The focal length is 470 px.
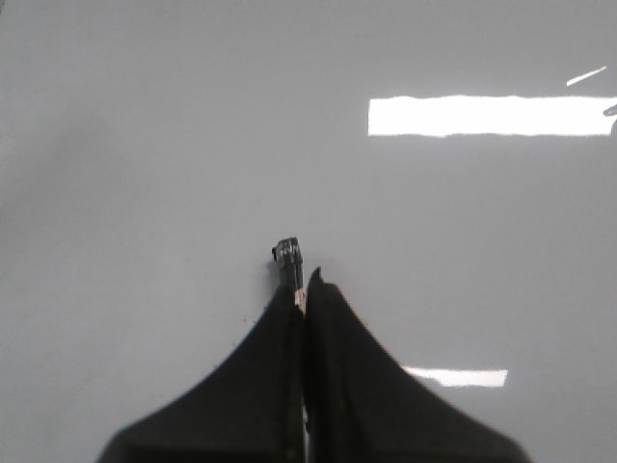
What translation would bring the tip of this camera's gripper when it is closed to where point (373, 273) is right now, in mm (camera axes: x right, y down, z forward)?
(53, 17, 272)

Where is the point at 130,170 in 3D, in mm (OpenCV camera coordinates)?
(-157, -37, 421)

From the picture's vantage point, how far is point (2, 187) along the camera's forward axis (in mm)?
415

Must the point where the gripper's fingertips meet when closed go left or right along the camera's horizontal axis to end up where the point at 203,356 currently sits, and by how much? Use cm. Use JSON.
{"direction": "left", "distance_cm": 8.0}

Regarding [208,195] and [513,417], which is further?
[208,195]

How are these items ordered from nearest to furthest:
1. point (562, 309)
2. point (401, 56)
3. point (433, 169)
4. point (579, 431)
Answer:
point (579, 431), point (562, 309), point (433, 169), point (401, 56)

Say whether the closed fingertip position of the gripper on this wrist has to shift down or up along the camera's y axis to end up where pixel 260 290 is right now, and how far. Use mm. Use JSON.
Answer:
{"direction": "down", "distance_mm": 30}

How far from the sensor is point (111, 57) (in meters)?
0.462

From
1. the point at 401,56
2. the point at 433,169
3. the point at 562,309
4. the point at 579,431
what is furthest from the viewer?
the point at 401,56

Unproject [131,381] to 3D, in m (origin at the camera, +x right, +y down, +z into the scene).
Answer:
(-0.132, 0.126, 0.358)

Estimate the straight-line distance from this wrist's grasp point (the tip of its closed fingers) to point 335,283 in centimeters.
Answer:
27.2

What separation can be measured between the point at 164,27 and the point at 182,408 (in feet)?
1.573

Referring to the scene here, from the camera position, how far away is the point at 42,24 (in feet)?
1.571

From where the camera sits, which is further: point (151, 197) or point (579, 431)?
point (151, 197)

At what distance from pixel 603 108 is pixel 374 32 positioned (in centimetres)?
22.2

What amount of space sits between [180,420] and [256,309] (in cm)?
32.6

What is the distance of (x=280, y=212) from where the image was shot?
1.336ft

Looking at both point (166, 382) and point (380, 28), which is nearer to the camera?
point (166, 382)

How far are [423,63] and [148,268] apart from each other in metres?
0.312

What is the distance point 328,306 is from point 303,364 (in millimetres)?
12

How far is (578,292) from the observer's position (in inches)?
15.20

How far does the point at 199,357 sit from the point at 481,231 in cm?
25.1

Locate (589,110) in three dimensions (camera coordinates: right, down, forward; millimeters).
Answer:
(256, -93, 439)

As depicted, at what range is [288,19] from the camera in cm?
47.5

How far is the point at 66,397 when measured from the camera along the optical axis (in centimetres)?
35.3

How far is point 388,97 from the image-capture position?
0.446 metres

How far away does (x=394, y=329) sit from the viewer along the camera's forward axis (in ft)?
1.224
